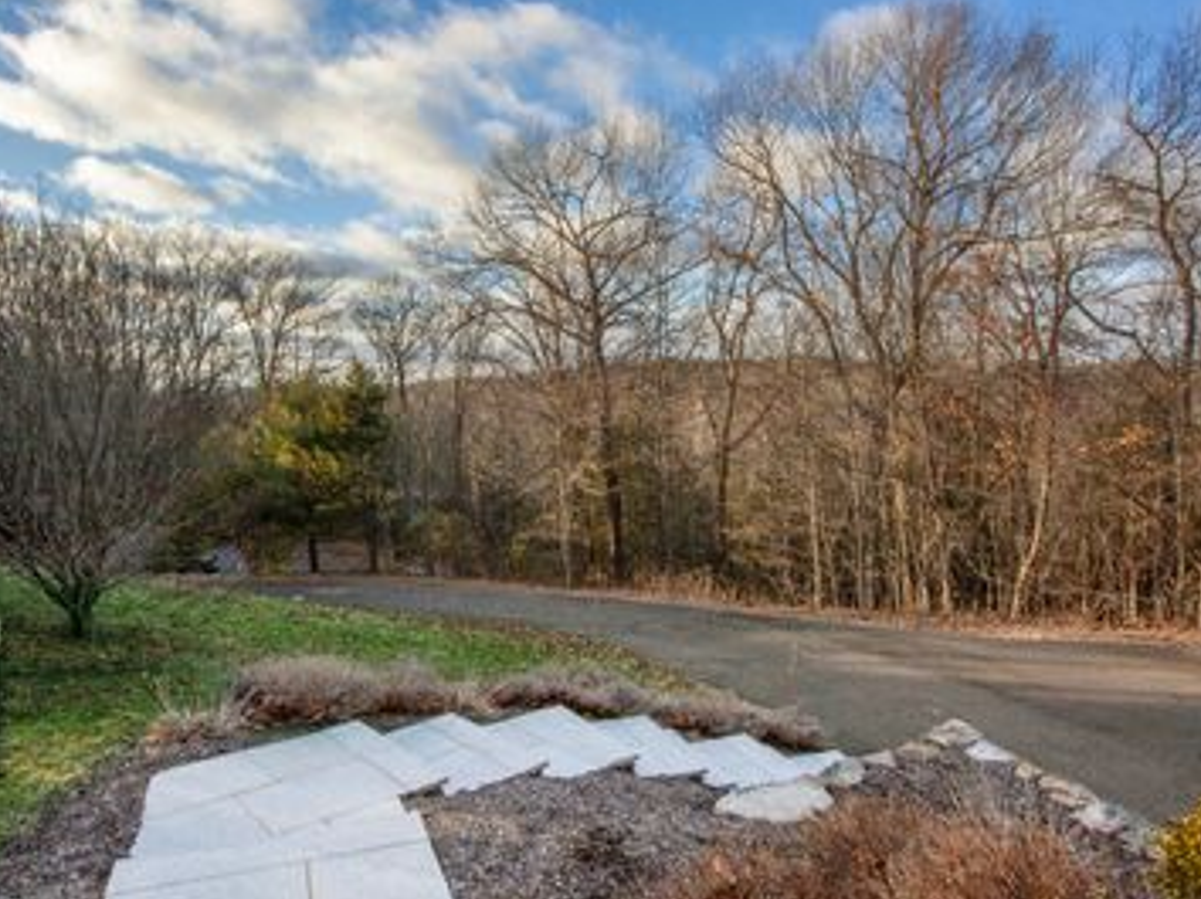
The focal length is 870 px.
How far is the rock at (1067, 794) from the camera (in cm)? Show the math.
Endpoints: (1038, 780), (1094, 800)
Actual size ≈ 33.8 cm
Size in the image = √((1094 - 1038)² + (800 - 780)²) = 59 px
Depth = focal length · actual size / size in the image = 870 · 33.8 / 59 = 498.4 cm
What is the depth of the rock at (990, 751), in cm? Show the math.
Endpoints: (964, 750), (1016, 759)
Actual size ≈ 35.4 cm
Size in the image = √((1016 - 964)² + (759 - 750)²) = 53 px
Depth = focal length · actual size / size in the image = 870 · 35.4 / 53 = 581.1 cm
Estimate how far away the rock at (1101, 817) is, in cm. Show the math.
Endpoints: (1074, 808), (1130, 829)
Actual size ≈ 30.9 cm
Size in the image = √((1130 - 1074)² + (829 - 808)²) = 60 px
Depth = focal length · actual size / size in the image = 870 · 30.9 / 60 = 448.1 cm
